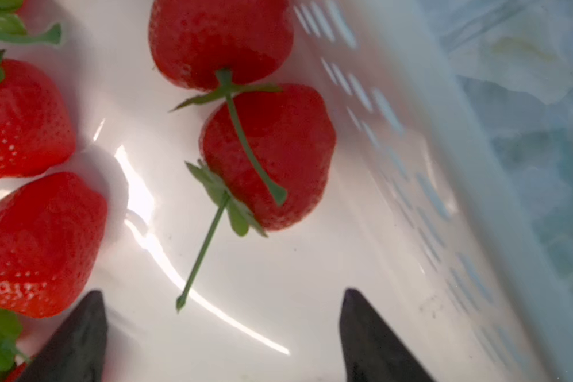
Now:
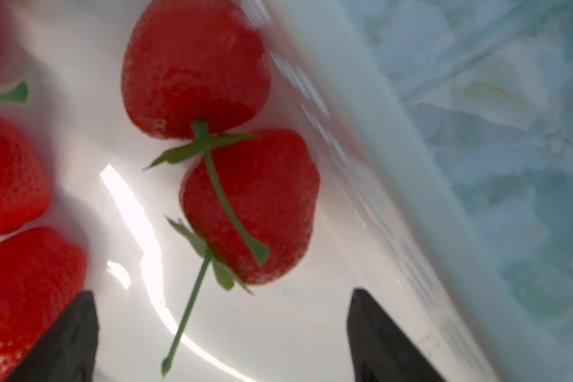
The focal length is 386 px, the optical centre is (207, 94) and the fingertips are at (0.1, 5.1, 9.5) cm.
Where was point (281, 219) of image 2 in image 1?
[298, 165]
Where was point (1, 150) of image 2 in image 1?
[33, 93]
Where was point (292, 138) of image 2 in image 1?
[310, 93]
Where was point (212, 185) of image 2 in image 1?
[233, 128]
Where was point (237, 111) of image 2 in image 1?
[259, 62]
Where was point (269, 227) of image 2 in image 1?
[286, 170]
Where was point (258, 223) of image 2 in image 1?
[276, 165]
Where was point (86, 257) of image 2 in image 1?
[107, 205]
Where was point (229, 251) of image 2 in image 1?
[246, 191]
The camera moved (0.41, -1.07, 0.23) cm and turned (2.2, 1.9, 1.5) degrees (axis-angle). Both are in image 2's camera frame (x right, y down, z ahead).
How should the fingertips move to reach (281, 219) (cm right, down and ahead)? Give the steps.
In image 1: (298, 165)
Lens distortion: small, but non-square pixels can throw off triangulation
Depth by eye: about 10.4 cm
Right of the camera: about 2.0 cm
Down from the camera: about 3.2 cm
Offset = (right, down, depth) - fingertips = (2.0, 3.2, 10.4) - (0.1, 5.1, 9.5) = (1.9, -1.9, 0.9) cm
Would the fingertips close on that exact spot? no
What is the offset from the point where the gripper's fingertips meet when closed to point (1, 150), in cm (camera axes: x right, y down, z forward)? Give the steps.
In image 1: (33, 93)
Lens distortion: small, but non-square pixels can throw off triangulation
Depth by eye: about 11.7 cm
Right of the camera = (x - centre x) * depth / focal length = (1 - 207) * 11.7 / 386 = -6.2 cm
Down from the camera = (y - centre y) * depth / focal length = (150 - 94) * 11.7 / 386 = 1.7 cm
Offset = (right, down, depth) - fingertips = (-6.2, 1.7, 11.7) - (0.1, 5.1, 9.5) = (-6.3, -3.4, 2.2) cm
Would the fingertips close on that exact spot? no
